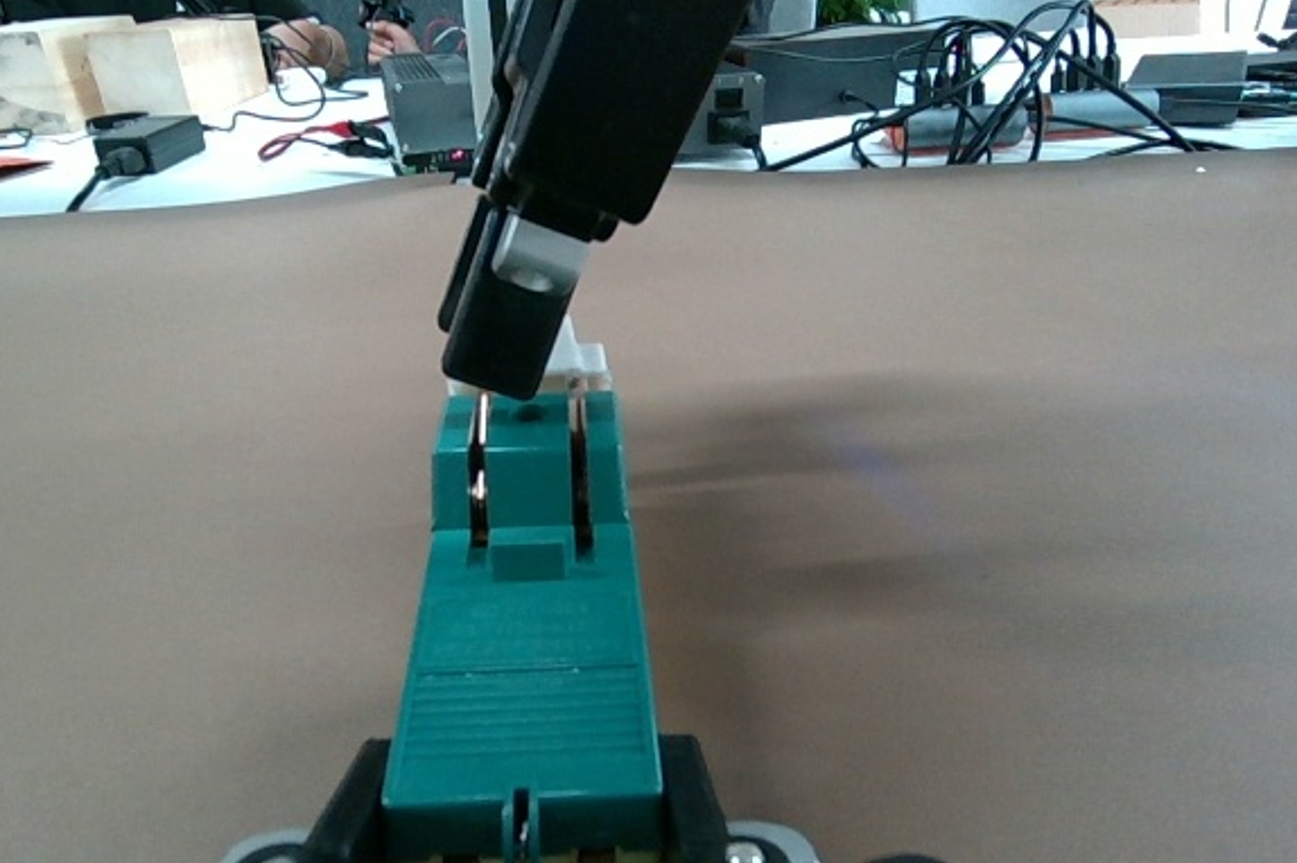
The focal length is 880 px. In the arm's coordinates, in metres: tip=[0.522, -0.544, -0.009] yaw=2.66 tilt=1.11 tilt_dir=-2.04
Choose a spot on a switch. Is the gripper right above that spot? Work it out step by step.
Switch: pixel (529, 683)
Spot straight below the gripper: (532, 785)
Offset right in the picture ~ 0.002 m
Offset up in the picture ~ -0.006 m (measured parallel to the ground, though from here the point appears above the landing spot)
Picture right, in the arm's axes = (cos(yaw), sin(yaw)) = (cos(2.66), sin(2.66)) = (-0.886, 0.463)
Picture up, in the arm's axes = (-sin(yaw), cos(yaw)) = (-0.463, -0.886)
Move = offset right * picture right + offset up * picture up = 0.002 * (-0.886, 0.463) + (-0.006) * (-0.463, -0.886) = (0.001, 0.006) m
Target = tip + move = (0.522, -0.544) + (0.001, 0.006) = (0.523, -0.538) m
Distance to move = sqrt(0.001**2 + 0.006**2) = 0.006 m
Lined up (within 0.02 m)? 0.006 < 0.02, so yes
